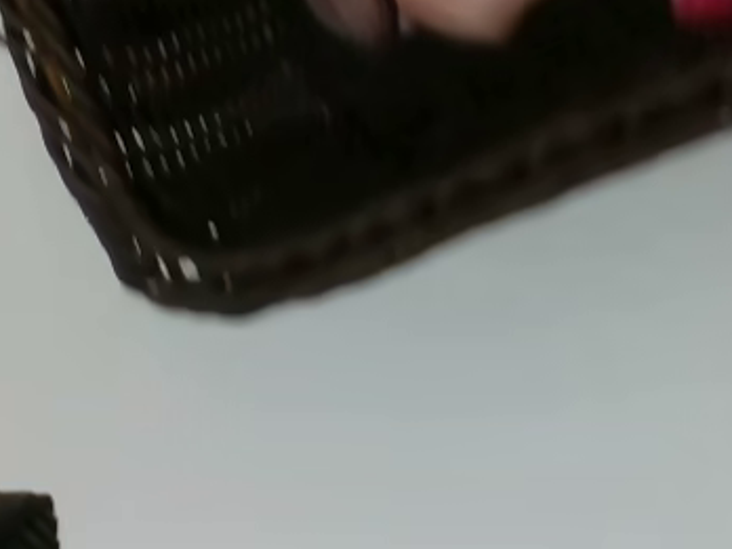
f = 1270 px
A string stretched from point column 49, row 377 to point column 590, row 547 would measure 18 centimetres.
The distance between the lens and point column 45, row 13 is 30 centimetres.
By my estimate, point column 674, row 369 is 35 centimetres from the camera.
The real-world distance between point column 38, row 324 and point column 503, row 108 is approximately 18 centimetres.
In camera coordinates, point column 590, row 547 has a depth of 37 centimetres.
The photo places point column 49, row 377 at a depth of 42 centimetres.
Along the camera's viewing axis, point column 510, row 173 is 26 centimetres out.
